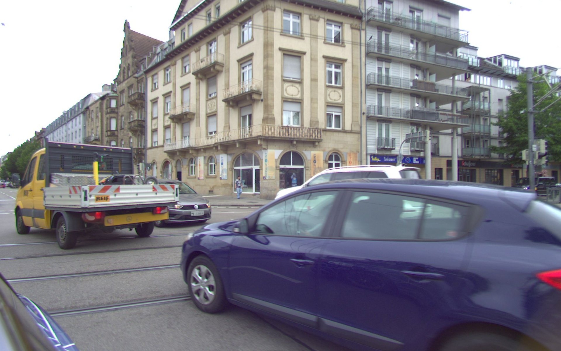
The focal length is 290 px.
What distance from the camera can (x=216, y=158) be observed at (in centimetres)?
2700

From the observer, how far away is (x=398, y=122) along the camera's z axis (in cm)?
2723

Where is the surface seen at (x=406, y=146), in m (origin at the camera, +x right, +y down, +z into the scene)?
(12.39, -2.58, 27.62)

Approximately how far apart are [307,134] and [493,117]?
30338 mm

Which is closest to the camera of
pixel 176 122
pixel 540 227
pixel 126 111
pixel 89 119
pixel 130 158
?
pixel 540 227

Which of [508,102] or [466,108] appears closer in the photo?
[508,102]

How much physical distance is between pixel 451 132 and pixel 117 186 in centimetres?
3875

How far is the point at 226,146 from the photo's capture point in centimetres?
2577

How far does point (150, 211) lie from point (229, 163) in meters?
18.9

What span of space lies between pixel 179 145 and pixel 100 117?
30.5 m

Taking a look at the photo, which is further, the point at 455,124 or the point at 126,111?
the point at 126,111

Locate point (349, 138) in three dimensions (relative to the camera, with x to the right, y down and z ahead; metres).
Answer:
(6.31, -2.99, 24.94)

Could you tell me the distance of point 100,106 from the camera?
51278 millimetres

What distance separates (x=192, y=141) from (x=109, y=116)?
2464 centimetres

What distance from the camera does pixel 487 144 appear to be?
124 feet

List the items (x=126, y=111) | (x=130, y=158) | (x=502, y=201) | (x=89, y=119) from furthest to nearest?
(x=89, y=119), (x=126, y=111), (x=130, y=158), (x=502, y=201)

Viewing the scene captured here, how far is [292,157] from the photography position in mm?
23179

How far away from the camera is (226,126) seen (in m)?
25.9

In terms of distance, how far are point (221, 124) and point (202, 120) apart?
10.6 ft

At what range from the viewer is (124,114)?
1731 inches

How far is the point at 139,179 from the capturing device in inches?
301

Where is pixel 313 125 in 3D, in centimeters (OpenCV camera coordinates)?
(304, -387, 2358)

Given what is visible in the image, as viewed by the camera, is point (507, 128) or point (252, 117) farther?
point (507, 128)
